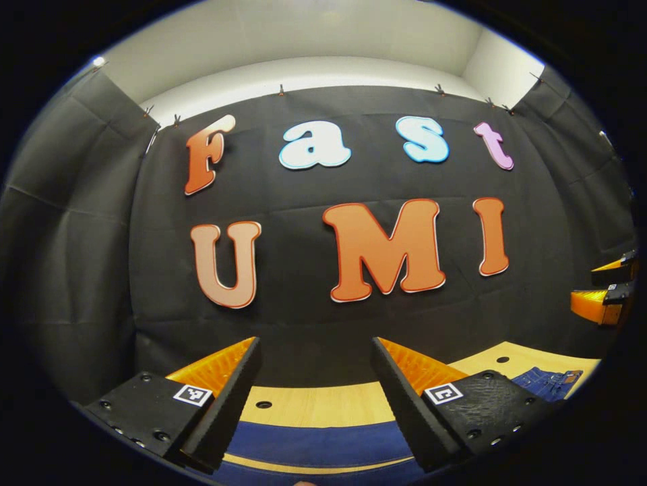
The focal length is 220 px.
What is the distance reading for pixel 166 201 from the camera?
2.581ft

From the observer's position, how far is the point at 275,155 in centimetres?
77.5

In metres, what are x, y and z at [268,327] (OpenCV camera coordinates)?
(-0.182, 0.319, 0.656)

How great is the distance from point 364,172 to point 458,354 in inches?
36.14

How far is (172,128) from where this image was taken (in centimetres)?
87.0

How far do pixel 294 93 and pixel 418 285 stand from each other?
114.5cm

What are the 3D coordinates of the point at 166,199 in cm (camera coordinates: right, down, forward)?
(-72.7, -23.6, 78.9)

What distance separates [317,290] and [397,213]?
39.0cm

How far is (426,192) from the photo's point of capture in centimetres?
69.5

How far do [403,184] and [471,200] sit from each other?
12.30 inches

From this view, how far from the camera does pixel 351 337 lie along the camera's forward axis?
2.141ft

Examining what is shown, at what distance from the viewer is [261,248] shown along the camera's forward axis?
70.3 cm

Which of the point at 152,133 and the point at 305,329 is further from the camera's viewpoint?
the point at 152,133

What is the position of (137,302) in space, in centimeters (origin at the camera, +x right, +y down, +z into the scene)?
(-80.0, 28.6, 64.1)

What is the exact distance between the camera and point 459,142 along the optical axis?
2.407 ft

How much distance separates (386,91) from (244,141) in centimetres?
77.0

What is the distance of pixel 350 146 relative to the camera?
766mm

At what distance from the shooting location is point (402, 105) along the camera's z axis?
31.11 inches

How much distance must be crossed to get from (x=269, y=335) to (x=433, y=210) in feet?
2.446

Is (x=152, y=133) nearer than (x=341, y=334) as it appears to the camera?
No
